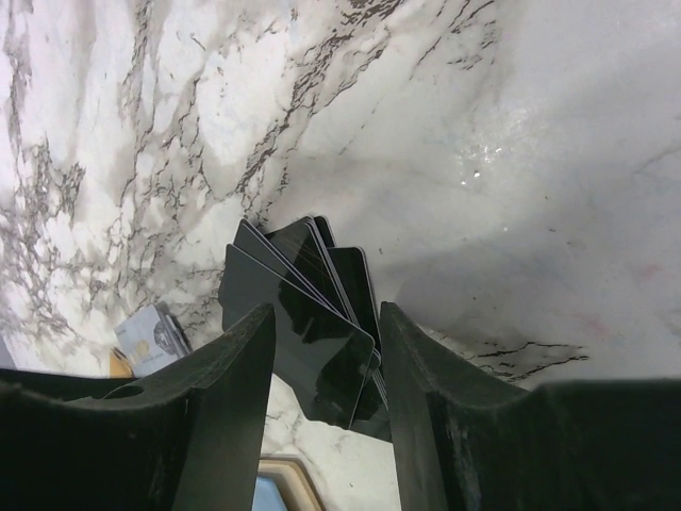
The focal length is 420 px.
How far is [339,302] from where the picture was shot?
163 millimetres

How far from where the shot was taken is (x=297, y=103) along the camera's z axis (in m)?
0.153

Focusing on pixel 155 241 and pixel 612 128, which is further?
pixel 155 241

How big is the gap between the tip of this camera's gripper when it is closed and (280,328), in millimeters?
46

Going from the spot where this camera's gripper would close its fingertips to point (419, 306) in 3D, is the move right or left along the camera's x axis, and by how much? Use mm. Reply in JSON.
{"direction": "right", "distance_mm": 33}

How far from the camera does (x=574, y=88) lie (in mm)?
100

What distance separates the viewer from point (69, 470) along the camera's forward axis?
0.042 m

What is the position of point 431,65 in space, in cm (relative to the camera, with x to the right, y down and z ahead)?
(2.5, -5.5, 11.9)

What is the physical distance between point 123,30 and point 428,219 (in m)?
0.186

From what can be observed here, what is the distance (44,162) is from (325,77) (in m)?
0.293

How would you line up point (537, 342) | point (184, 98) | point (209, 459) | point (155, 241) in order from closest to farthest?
point (209, 459)
point (537, 342)
point (184, 98)
point (155, 241)

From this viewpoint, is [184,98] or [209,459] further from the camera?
[184,98]

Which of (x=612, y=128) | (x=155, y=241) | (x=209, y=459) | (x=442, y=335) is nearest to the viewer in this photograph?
(x=209, y=459)

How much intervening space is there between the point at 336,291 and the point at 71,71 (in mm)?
226

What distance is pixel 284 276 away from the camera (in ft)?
0.578

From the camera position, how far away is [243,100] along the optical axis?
0.170m

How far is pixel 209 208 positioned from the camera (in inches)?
8.13

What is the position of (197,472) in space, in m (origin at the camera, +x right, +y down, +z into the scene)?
(-0.024, 0.035, 0.068)

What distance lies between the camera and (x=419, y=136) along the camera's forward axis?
128mm

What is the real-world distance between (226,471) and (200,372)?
0.067 ft

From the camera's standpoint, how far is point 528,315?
4.86 inches

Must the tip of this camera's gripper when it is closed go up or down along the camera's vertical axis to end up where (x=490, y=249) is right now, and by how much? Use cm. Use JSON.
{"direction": "up", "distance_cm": 2.2}

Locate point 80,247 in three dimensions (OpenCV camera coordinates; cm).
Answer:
(-21.0, -0.8, 33.1)

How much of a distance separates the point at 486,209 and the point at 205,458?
0.315ft

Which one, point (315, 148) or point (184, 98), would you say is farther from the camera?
point (184, 98)

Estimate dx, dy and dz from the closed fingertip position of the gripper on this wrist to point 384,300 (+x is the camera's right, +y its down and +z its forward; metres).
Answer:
(0.021, -0.004, 0.006)

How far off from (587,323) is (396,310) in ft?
0.176
